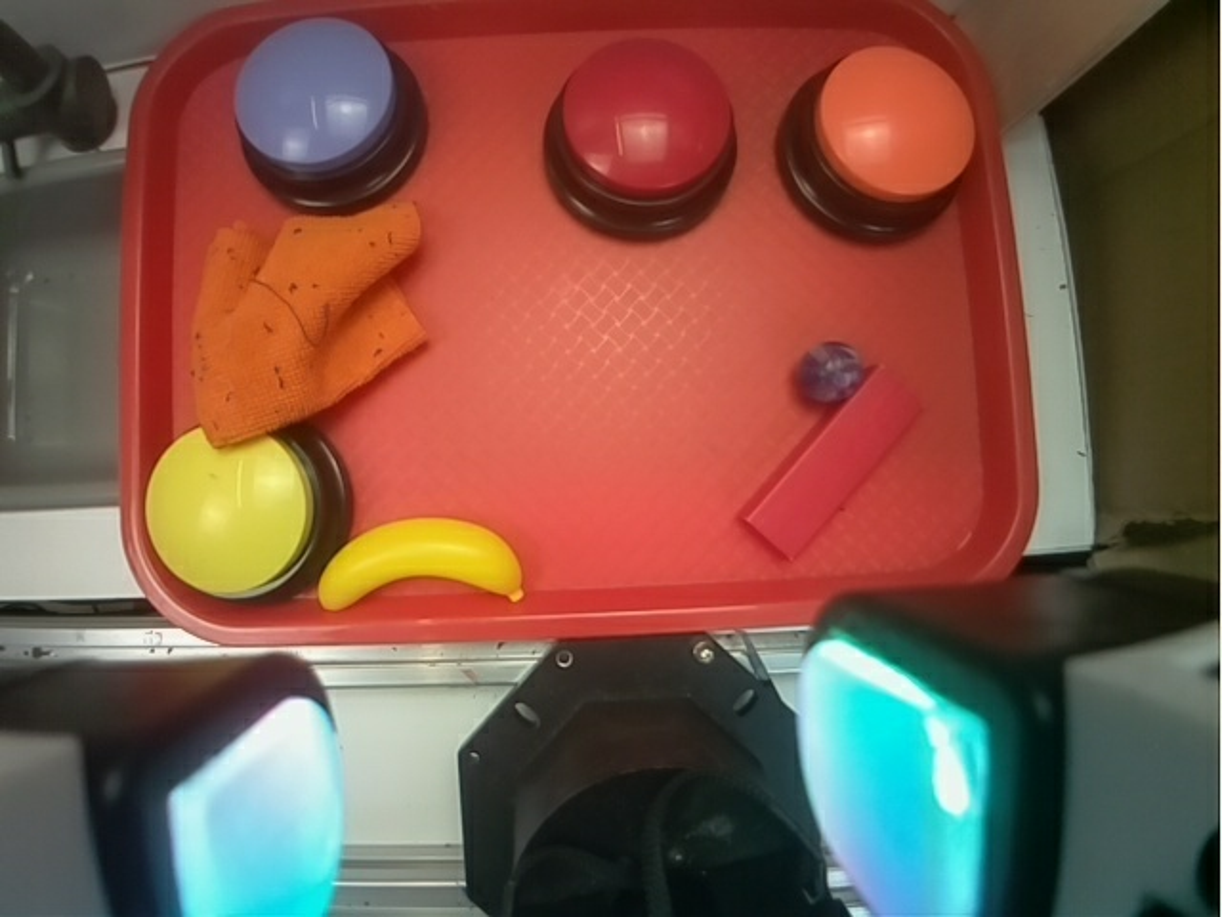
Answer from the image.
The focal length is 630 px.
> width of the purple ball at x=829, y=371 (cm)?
Approx. 2.9 cm.
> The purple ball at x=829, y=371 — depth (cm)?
Approx. 25.9 cm.
